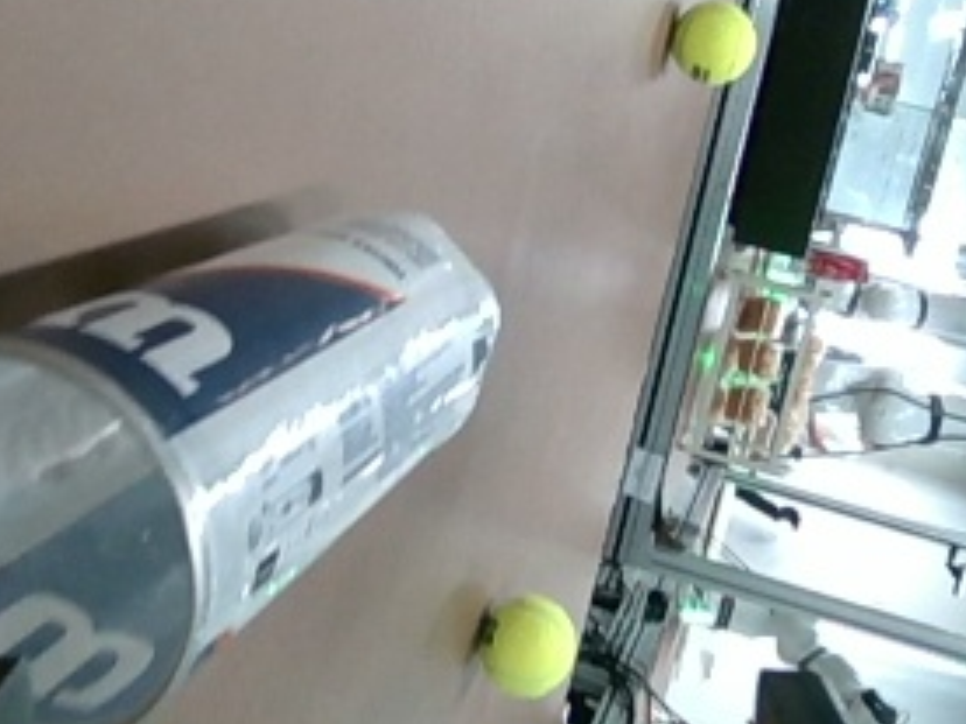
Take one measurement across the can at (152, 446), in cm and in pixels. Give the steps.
Physical size ~ 7.1 cm
Edge pixels: (36, 318), (282, 591)
Apparent size = sqrt((282 - 36)**2 + (591 - 318)**2) = 367 px
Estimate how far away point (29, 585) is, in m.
0.243
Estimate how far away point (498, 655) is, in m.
0.941
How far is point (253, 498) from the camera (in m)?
0.250
